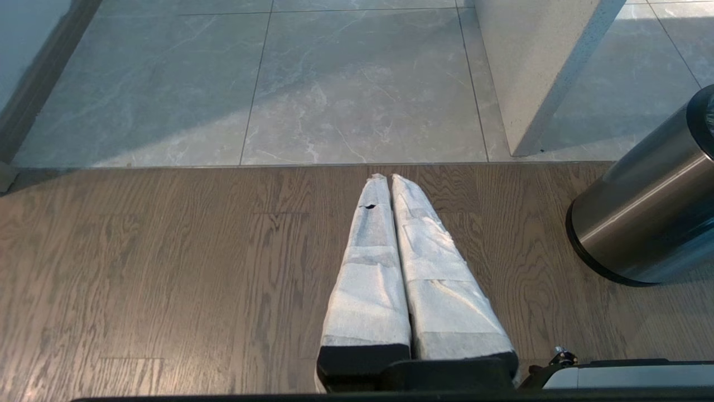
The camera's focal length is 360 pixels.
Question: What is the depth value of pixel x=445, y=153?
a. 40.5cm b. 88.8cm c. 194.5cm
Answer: b. 88.8cm

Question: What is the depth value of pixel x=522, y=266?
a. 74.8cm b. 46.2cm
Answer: a. 74.8cm

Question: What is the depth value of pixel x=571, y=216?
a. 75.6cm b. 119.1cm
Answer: a. 75.6cm

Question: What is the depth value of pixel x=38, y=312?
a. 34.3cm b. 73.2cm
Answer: b. 73.2cm

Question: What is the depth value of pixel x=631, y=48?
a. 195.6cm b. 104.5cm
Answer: b. 104.5cm

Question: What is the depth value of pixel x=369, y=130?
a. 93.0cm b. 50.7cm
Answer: a. 93.0cm

